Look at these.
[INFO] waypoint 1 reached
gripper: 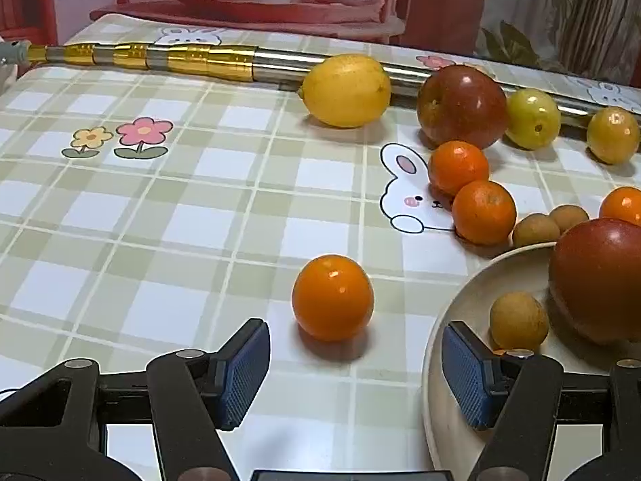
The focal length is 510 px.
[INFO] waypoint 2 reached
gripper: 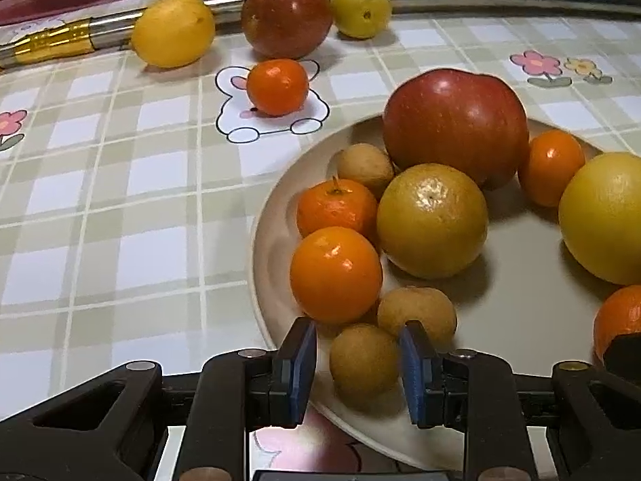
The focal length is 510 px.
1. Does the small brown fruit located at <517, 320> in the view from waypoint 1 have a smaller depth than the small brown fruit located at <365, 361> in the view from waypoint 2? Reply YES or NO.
NO
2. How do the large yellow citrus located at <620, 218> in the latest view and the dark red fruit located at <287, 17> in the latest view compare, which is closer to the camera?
the large yellow citrus
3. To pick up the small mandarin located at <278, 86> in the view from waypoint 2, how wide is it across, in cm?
3.8 cm
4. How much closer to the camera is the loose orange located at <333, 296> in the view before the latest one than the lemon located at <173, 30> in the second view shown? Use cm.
11.8 cm
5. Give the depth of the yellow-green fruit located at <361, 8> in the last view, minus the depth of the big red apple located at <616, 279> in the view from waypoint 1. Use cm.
16.1 cm
